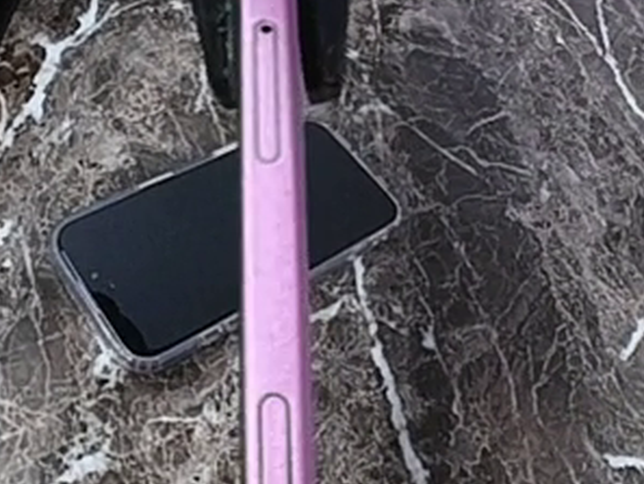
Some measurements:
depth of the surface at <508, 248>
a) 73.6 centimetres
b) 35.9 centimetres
b
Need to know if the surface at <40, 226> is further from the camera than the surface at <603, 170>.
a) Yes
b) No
b
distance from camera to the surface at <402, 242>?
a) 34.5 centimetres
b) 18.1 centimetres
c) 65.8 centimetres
a
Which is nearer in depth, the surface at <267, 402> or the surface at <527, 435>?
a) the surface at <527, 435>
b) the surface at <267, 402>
b
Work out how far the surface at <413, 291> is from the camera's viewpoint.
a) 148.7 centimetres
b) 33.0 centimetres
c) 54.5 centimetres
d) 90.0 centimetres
b
